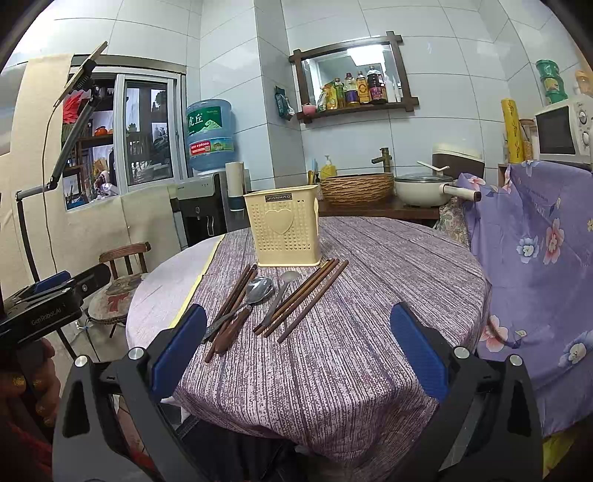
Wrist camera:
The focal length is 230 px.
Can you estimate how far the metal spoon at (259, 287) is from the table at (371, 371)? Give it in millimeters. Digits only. 215
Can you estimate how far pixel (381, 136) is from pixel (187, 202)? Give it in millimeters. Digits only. 1167
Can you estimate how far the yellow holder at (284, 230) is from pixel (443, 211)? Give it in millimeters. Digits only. 726
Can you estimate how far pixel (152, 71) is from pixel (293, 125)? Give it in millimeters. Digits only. 988
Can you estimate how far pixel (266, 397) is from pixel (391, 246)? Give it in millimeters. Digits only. 430
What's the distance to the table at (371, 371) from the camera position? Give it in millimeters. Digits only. 184
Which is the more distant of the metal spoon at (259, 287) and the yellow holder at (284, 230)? yellow holder
